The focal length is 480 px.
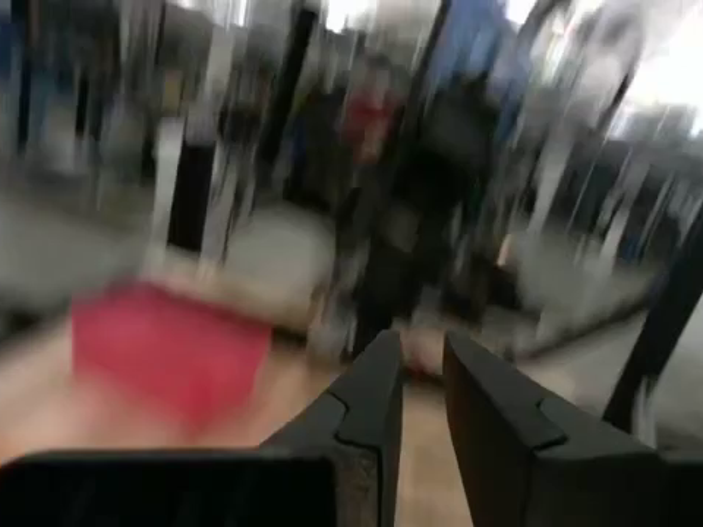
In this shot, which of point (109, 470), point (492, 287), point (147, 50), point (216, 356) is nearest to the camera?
point (109, 470)

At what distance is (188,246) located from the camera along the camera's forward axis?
6.641 ft

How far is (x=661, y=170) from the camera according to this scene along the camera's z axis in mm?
3381

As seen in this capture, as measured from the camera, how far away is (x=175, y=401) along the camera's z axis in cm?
47.7

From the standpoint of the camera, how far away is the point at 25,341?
21.14 inches

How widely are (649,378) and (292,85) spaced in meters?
0.858

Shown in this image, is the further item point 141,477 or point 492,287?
point 492,287

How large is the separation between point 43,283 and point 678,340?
8.640 feet

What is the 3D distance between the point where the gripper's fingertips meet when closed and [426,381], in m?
0.578

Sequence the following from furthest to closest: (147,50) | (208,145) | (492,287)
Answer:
(147,50), (208,145), (492,287)

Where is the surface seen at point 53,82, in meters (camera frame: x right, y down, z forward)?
(-2.513, -1.529, 4.153)

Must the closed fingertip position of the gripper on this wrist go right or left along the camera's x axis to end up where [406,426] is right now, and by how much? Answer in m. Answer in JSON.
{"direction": "right", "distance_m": 0.050}

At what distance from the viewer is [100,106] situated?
4.168 metres

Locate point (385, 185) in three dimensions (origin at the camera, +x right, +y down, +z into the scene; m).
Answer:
(0.028, -0.062, 0.378)

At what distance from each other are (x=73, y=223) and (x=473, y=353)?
143.00 inches

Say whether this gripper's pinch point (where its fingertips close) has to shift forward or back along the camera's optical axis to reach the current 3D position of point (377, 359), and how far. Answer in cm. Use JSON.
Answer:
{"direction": "back", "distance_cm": 2.0}

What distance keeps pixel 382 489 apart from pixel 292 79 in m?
1.060

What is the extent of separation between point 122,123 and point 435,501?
14.685 ft

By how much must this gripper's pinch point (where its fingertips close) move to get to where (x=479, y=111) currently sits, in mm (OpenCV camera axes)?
(89, -145, 277)

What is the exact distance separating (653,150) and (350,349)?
3.627 m

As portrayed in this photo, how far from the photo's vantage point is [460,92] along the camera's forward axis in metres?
0.382

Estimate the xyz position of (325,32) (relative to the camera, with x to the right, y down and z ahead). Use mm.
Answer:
(-54, -500, 1035)

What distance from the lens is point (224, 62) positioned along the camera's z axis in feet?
12.443

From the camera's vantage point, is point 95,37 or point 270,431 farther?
point 95,37

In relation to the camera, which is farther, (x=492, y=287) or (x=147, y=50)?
(x=147, y=50)

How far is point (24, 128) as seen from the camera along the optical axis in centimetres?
427.3

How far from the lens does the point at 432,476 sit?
0.494 m
